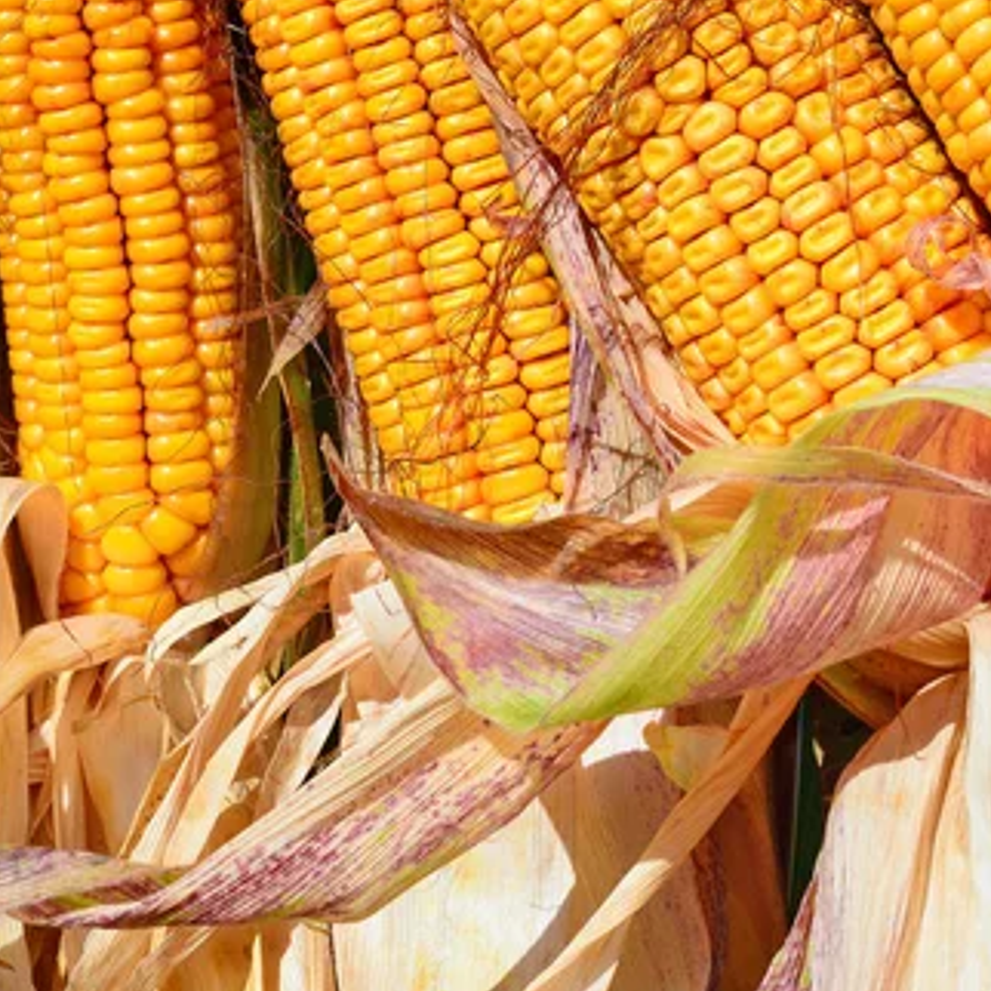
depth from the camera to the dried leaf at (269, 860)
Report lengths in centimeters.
46.2cm, roughly.
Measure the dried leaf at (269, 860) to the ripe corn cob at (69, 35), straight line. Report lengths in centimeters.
I'd say 17.1cm.
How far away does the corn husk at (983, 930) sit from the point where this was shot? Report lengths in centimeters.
45.4cm or so.
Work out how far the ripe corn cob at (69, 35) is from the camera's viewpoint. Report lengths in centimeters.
Approximately 56.0cm.
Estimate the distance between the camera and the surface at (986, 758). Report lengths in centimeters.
46.1cm.
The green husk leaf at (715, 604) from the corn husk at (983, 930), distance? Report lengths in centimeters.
It comes to 6.7cm.
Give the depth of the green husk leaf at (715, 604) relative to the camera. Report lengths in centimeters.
The green husk leaf at (715, 604) sits about 44.0cm away.
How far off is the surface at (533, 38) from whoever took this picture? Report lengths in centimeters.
I'd estimate 52.2cm.
